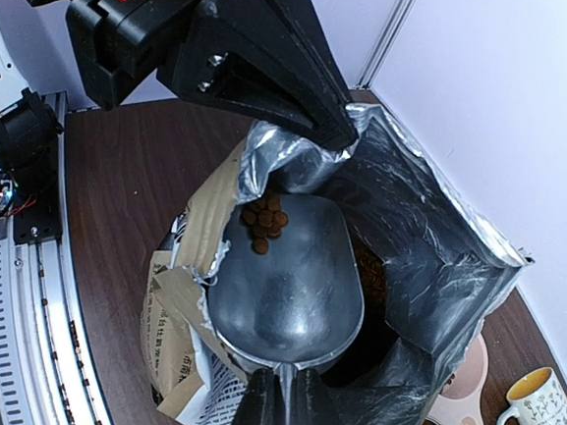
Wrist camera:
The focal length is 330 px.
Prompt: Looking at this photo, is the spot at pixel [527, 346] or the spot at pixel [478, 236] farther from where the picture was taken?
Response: The spot at pixel [527, 346] lies farther out.

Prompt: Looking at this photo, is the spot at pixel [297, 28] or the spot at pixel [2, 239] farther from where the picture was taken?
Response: The spot at pixel [2, 239] lies farther out.

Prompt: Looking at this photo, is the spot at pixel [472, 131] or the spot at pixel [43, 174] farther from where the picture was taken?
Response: The spot at pixel [472, 131] lies farther out.

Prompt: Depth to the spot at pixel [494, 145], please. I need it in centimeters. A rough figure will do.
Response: 57 cm or so.

